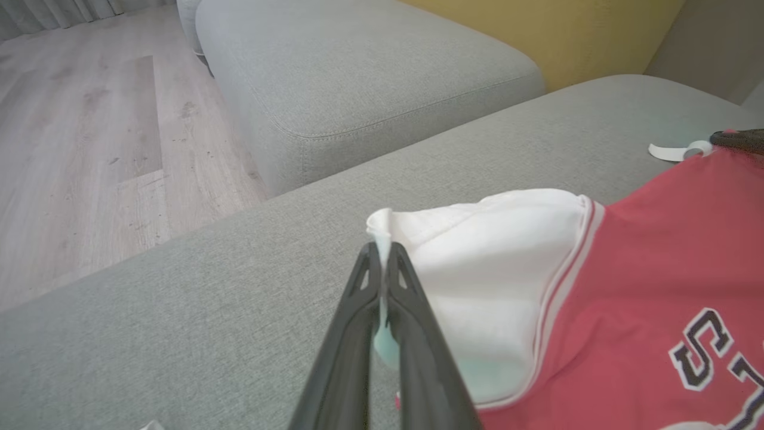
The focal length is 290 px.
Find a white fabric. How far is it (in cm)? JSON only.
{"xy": [489, 248], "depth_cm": 13.2}
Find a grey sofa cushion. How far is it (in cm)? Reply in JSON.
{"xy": [173, 341], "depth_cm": 18.0}
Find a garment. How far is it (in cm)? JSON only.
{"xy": [637, 353], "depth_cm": 15.8}
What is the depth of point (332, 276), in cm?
20.6
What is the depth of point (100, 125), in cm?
107.8
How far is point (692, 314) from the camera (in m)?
0.17
